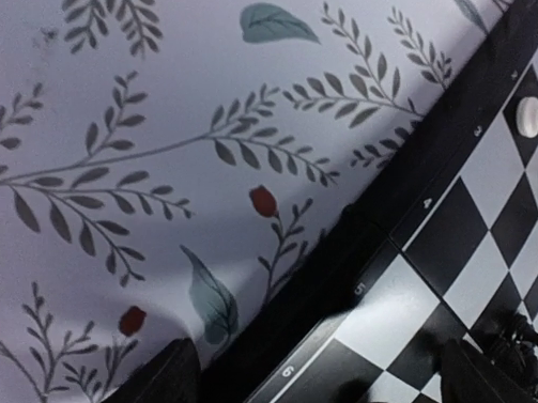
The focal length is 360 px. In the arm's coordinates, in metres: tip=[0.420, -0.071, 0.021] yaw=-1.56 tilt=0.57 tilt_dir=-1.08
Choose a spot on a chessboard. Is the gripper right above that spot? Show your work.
Chessboard: pixel (448, 248)
Going straight down, the gripper lands at: (315, 355)
Gap right in the picture ≈ 0.050 m
Gap up in the picture ≈ 0.022 m
Picture right, in the arm's axes = (cos(yaw), sin(yaw)) = (cos(-1.56), sin(-1.56)) = (0.011, -1.000)
Picture up, in the arm's axes = (-sin(yaw), cos(yaw)) = (1.000, 0.011)
Move = gap right * picture right + gap up * picture up = 0.050 * (0.011, -1.000) + 0.022 * (1.000, 0.011) = (0.023, -0.050) m
Target = tip + move = (0.420, -0.071) + (0.023, -0.050) = (0.443, -0.121) m
Length of the move = sqrt(0.023^2 + (-0.050)^2) = 0.055 m
Lined up (within 0.02 m)? 0.055 >= 0.02, so no
